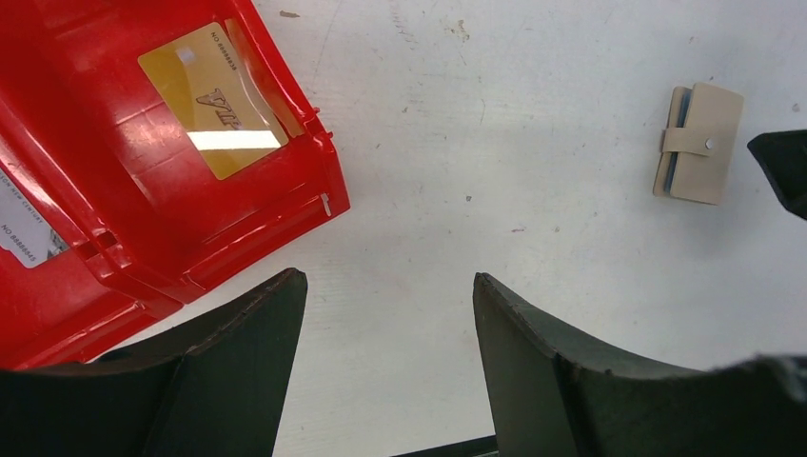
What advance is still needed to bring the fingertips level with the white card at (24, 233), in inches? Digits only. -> 2.8
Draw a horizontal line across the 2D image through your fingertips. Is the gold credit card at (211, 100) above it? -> yes
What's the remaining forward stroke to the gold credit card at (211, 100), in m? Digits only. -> 0.150
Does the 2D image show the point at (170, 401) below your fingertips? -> yes
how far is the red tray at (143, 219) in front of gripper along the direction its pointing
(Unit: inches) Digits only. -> 3.0
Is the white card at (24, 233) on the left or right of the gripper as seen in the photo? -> left
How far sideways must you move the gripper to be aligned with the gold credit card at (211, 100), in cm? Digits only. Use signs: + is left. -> 11.9
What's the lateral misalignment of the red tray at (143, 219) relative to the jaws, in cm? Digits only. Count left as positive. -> 14.8
